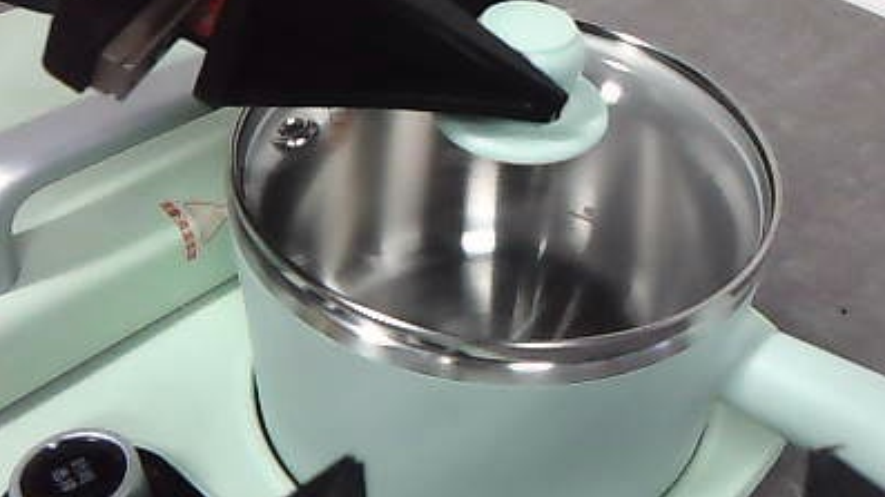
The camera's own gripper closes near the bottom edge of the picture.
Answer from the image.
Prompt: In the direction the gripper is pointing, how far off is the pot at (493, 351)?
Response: 4.3 in

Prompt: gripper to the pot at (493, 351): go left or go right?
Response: left

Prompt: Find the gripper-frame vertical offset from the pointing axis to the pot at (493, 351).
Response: 1.5 in down

